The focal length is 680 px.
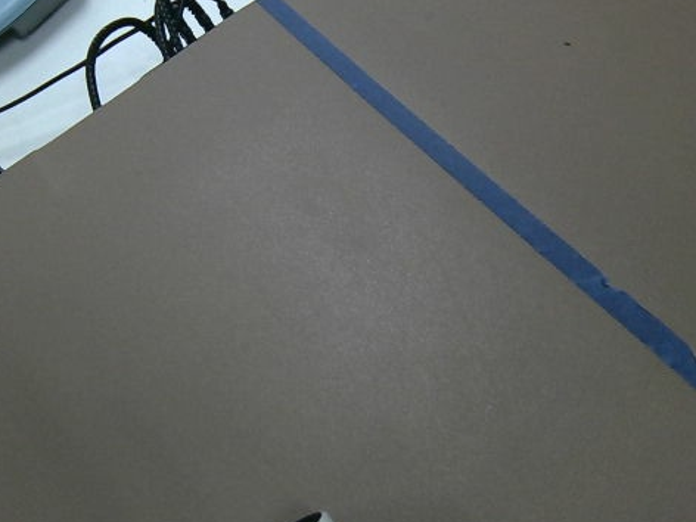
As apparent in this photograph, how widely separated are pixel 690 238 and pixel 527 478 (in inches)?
4.13

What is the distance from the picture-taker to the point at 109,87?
490 mm

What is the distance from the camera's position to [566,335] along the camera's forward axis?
23.4cm

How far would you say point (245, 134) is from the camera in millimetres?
309

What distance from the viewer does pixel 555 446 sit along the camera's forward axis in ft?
0.711

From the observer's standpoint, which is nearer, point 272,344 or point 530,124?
point 272,344

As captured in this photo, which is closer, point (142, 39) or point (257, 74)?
point (257, 74)

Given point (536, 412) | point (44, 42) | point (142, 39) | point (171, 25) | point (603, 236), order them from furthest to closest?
point (44, 42), point (142, 39), point (171, 25), point (603, 236), point (536, 412)

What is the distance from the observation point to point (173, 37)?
0.403 metres

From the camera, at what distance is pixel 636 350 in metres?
0.227

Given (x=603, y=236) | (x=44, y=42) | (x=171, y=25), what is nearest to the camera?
(x=603, y=236)

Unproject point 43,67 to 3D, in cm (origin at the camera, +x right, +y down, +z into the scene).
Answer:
(-23.3, -14.9, 52.6)

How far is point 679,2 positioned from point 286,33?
17.7 centimetres

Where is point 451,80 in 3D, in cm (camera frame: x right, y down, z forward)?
(4.6, -7.9, 30.1)

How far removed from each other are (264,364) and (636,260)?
0.139 m

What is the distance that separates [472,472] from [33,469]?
6.24 inches

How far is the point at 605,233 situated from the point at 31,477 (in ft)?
0.746

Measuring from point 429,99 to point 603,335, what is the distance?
5.02 inches

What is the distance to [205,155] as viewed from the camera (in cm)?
30.8

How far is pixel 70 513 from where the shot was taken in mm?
236

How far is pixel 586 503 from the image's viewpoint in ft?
0.678

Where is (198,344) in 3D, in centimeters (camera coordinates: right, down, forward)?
(-5.7, 3.2, 26.0)

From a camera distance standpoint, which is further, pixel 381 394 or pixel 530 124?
pixel 530 124
